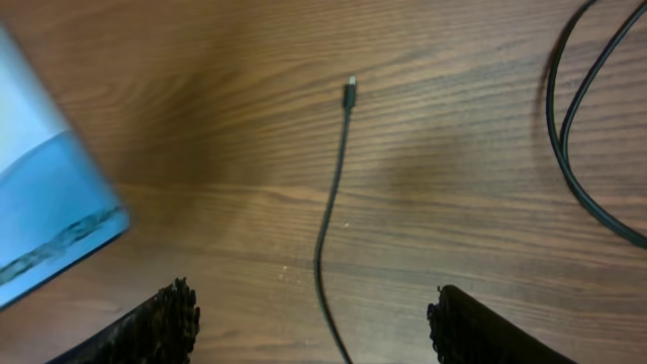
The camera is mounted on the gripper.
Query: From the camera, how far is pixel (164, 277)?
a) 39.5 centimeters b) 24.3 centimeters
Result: a
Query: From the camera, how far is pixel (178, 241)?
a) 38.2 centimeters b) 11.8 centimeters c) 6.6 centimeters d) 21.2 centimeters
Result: a
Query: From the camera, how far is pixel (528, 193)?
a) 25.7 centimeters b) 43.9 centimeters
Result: a
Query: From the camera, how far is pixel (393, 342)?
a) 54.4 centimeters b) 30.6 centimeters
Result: b
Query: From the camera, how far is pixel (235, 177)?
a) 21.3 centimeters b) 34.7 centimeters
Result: b
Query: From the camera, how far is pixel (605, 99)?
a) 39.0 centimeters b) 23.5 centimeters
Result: b
